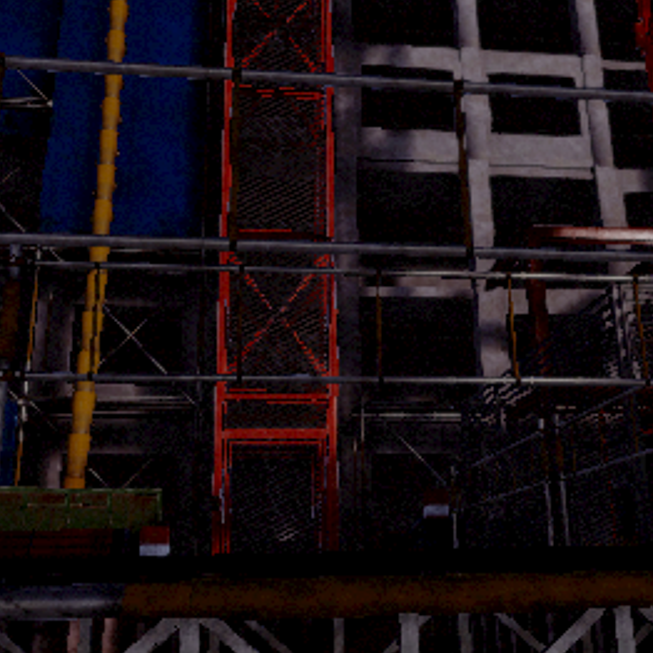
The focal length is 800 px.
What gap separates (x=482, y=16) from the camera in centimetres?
2936

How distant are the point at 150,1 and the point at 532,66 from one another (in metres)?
11.8

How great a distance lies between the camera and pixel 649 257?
214 centimetres

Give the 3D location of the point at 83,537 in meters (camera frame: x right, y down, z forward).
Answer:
(-3.81, 3.33, 12.61)

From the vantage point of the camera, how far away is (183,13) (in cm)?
2244

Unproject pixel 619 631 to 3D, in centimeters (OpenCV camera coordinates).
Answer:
(69, 71, 183)

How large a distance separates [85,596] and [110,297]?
20763mm

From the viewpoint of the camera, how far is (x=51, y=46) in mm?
22329

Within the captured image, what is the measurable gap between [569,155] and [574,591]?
24416mm

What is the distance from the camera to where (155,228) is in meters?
20.5

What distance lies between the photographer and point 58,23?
866 inches

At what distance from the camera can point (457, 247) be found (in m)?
2.09

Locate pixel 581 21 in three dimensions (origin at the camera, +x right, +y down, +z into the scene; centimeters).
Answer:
(833, -990, 2587)

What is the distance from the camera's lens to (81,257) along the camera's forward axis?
2111 centimetres

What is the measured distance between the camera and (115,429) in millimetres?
20738

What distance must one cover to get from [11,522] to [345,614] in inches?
597

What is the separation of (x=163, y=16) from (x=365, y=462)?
13454 mm
